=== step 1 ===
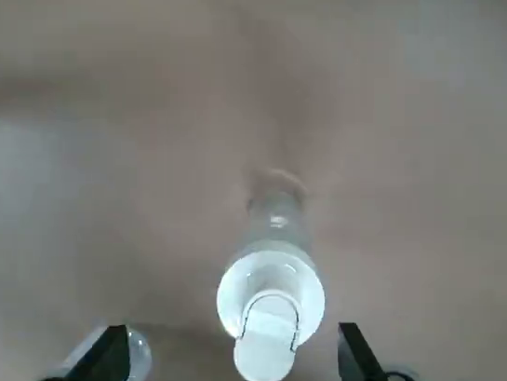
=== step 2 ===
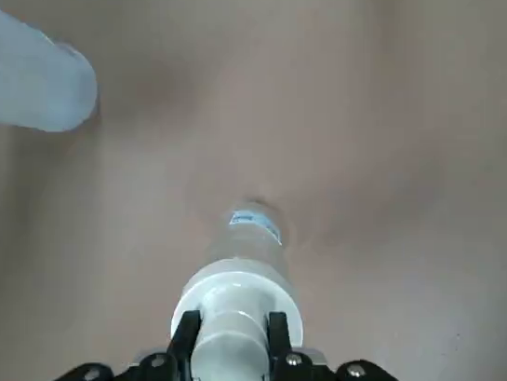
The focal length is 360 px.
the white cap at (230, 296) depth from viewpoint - 150 mm.
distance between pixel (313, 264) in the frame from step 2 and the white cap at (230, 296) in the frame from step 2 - 252 mm.
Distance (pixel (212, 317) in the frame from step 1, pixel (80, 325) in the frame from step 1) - 171 mm.
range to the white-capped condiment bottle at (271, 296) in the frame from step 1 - 167 mm.
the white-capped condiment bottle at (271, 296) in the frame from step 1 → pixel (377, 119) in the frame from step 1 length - 291 mm.
